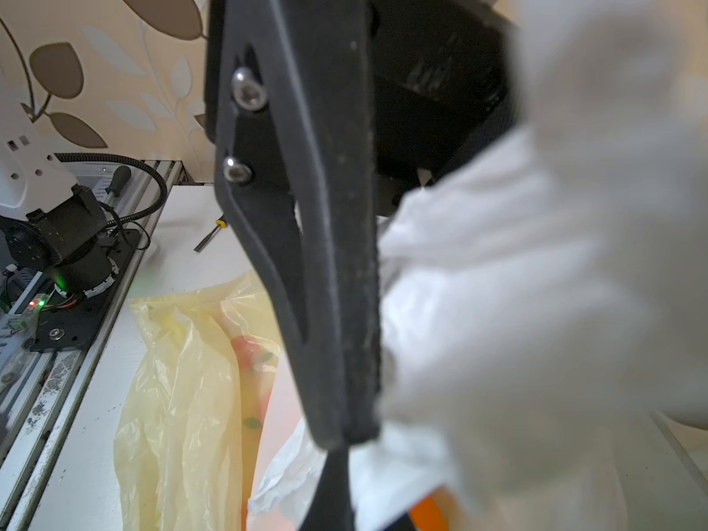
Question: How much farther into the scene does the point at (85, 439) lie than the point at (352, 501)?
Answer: ~256 millimeters.

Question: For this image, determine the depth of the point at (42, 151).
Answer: ~316 millimeters.

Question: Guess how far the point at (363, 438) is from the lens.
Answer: ~62 millimeters.

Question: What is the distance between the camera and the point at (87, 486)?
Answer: ~296 millimeters.

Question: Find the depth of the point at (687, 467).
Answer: ~368 millimeters.

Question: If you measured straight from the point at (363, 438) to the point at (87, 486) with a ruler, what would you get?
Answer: ~393 millimeters.

